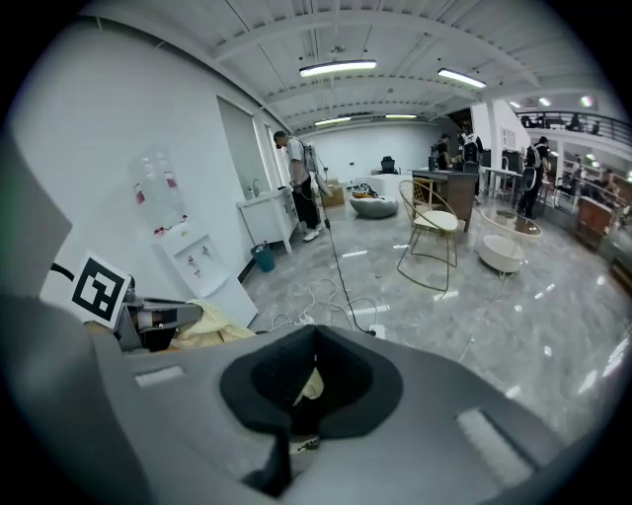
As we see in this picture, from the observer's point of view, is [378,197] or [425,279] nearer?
[425,279]

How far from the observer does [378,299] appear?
3.240ft

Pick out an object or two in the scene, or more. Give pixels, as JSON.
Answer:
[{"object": "pale scrap", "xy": [314, 386]}]

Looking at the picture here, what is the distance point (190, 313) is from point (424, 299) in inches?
47.04

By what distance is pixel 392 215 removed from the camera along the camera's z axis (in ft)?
7.614

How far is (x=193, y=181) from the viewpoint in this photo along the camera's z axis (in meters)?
0.991

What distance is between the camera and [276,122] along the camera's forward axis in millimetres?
3359

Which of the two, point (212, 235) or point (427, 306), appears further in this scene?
point (212, 235)

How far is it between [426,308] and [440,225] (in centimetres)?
55.4

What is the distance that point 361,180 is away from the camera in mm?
4880

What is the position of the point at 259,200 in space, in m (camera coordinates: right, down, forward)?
(-0.670, -0.583, 1.597)

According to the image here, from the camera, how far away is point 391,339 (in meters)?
0.716

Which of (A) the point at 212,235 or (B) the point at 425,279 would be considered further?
(A) the point at 212,235

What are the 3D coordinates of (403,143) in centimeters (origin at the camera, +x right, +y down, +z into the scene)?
(299.4, -375.1, 404.7)

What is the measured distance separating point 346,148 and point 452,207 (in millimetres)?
4430

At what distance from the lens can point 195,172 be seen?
1.004 meters

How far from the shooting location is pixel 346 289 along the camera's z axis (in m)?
1.150

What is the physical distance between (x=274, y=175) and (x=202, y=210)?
250.1 cm
